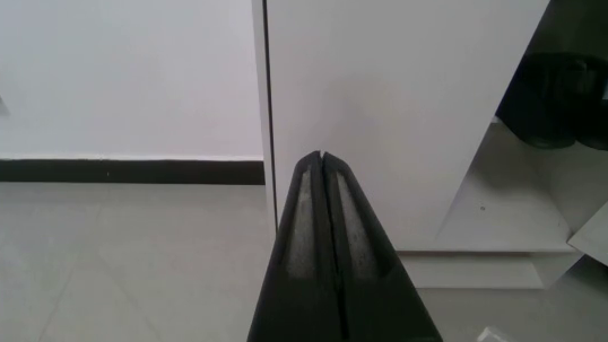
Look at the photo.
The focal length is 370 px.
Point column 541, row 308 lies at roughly 29.4 inches from the camera.
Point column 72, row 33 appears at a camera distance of 25.9 inches.
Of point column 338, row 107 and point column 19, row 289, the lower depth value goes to point column 338, row 107.
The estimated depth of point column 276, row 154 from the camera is 18.5 inches.
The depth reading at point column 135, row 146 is 32.7 inches.
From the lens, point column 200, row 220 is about 32.9 inches away.
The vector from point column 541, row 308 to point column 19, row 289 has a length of 42.0 inches.
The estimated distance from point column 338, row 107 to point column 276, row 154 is 4.0 inches.
